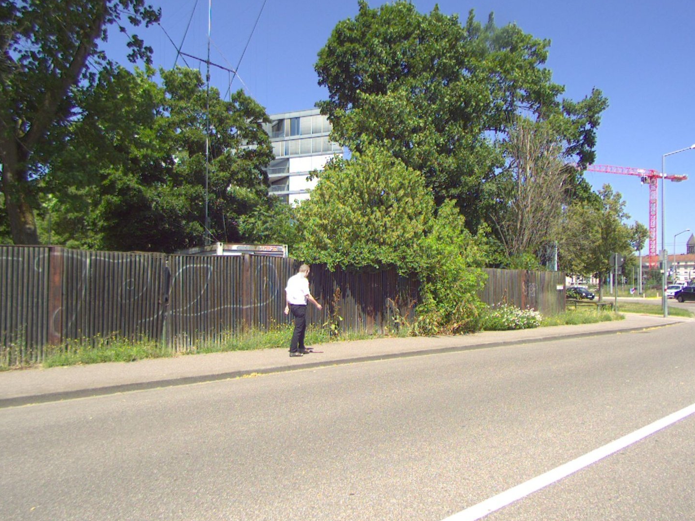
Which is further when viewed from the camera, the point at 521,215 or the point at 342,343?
the point at 521,215

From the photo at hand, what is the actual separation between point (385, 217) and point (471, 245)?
336cm

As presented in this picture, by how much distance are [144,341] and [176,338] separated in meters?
0.72

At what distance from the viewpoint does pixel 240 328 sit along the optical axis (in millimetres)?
10657

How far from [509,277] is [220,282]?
39.4 ft

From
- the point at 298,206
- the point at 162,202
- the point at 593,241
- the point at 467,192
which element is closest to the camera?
the point at 298,206

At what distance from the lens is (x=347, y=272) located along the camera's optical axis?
42.9 feet

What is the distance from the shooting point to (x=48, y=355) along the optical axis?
26.0ft

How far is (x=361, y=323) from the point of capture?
1338 centimetres

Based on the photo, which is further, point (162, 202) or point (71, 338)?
point (162, 202)

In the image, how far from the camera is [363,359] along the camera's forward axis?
9495mm

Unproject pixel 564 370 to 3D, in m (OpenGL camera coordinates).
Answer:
(3.72, -1.83, -8.59)

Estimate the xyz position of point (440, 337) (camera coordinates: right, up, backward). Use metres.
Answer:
(2.42, -1.94, -12.77)

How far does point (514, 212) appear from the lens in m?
20.7

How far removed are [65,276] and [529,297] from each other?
16469 millimetres

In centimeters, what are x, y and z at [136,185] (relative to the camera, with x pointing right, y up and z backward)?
(-1185, 408, -2611)

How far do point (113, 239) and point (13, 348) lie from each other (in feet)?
77.9

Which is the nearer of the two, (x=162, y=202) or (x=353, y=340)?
(x=353, y=340)

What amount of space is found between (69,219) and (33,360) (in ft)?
133

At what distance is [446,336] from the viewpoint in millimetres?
13078

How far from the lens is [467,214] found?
22020mm

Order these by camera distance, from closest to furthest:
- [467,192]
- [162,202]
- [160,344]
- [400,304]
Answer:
[160,344] < [400,304] < [467,192] < [162,202]

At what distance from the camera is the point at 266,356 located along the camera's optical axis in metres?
9.05
